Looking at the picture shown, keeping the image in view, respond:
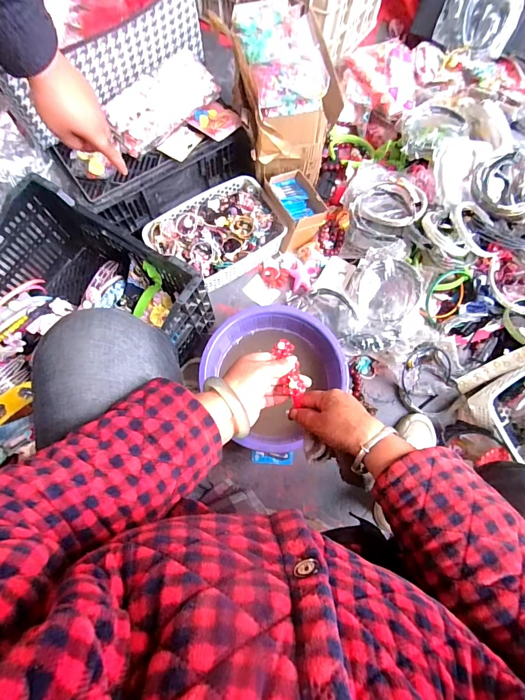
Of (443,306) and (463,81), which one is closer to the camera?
(443,306)

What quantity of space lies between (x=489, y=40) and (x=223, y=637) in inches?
57.14

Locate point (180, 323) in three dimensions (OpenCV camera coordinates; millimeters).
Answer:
(-153, -50, 697)

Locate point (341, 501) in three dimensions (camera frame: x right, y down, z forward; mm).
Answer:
(163, 314, 772)

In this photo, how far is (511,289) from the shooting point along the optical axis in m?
0.879

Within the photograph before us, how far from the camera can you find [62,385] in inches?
14.47

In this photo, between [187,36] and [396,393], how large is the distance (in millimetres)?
870

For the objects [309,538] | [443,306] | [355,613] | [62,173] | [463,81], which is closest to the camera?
[355,613]

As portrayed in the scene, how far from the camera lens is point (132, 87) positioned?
29.18 inches

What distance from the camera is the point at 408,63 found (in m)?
1.000

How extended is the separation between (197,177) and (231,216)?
12.7 cm

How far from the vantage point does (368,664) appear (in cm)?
18.4

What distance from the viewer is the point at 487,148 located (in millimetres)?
882

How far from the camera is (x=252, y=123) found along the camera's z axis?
756 mm

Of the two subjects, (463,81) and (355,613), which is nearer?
(355,613)

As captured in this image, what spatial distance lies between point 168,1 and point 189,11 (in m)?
0.058

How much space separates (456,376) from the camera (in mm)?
862

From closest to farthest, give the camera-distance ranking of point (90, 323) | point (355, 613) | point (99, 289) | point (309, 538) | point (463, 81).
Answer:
point (355, 613) → point (309, 538) → point (90, 323) → point (99, 289) → point (463, 81)

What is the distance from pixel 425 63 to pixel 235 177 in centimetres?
63.9

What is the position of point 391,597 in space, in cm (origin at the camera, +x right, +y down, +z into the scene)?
(8.3, 16.0, 24.0)

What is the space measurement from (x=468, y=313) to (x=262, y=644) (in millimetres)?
849

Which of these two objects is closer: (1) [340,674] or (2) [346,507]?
(1) [340,674]

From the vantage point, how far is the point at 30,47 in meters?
0.441
